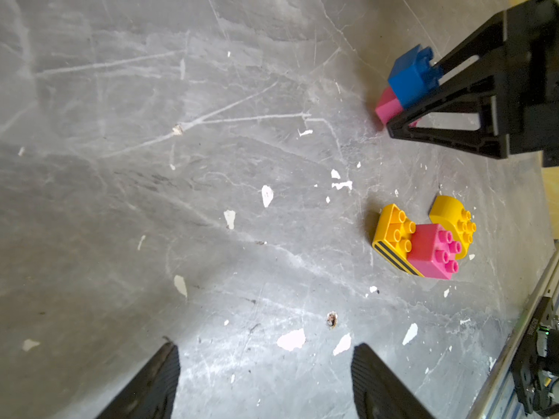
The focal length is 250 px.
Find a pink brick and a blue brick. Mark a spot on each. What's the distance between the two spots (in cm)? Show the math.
Pink brick: at (386, 109), depth: about 20.1 cm
Blue brick: at (412, 75), depth: about 17.5 cm
Difference across the image: about 1.3 cm
Depth difference = 20.1 - 17.5 = 2.6 cm
Straight-line distance = sqrt(difference across the image^2 + depth difference^2) = sqrt(1.3^2 + 2.6^2) = 2.9 cm
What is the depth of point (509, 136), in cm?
15.1
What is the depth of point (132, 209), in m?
0.12
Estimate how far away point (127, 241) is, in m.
0.12
